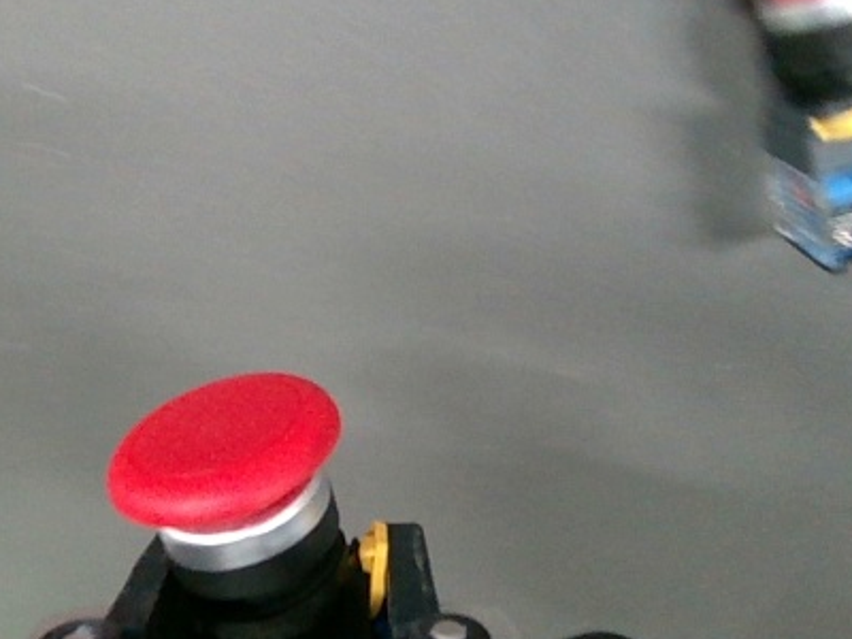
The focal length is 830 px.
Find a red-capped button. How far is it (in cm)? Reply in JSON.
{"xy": [235, 446], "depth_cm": 12.9}
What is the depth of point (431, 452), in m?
0.27
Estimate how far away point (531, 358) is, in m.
0.25
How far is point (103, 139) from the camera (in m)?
0.24
